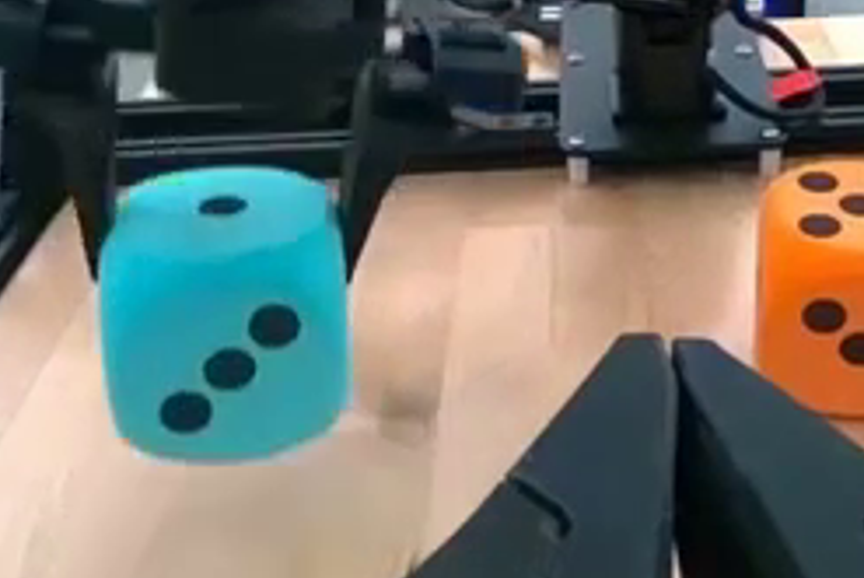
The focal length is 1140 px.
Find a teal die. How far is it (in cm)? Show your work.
Pixel: (222, 250)
Edges: (214, 169), (233, 459)
Apparent span = sqrt((233 - 214)^2 + (459 - 169)^2) = 291 px
Physical span: about 10.0 cm
Depth = focal length * physical span / apparent span = 1140 * 10.0 / 291 = 39.2 cm
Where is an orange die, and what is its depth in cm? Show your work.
Pixel: (862, 222)
Edges: (862, 162), (862, 415)
Apparent span = 415 - 162 = 253 px
Physical span: about 10.4 cm
Depth = focal length * physical span / apparent span = 1140 * 10.4 / 253 = 46.9 cm
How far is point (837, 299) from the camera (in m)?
0.44
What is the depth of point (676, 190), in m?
0.63
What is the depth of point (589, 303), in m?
0.55
